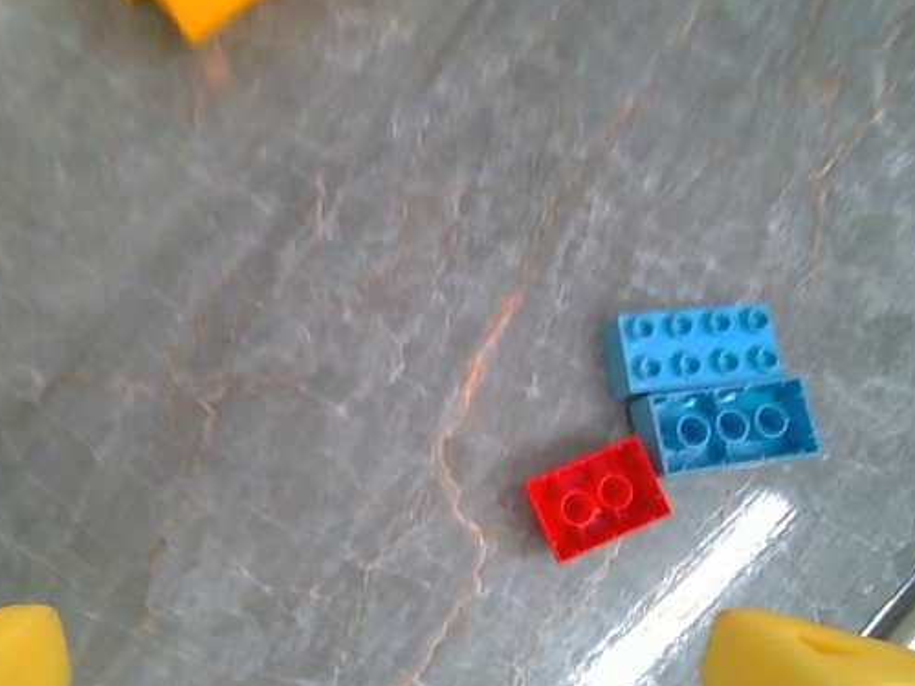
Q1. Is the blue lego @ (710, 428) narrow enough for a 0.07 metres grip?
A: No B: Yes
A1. B: Yes

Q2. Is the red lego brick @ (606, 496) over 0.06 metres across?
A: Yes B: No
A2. B: No

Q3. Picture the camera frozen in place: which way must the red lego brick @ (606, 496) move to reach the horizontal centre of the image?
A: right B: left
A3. B: left

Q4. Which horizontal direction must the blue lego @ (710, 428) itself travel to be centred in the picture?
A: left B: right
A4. A: left

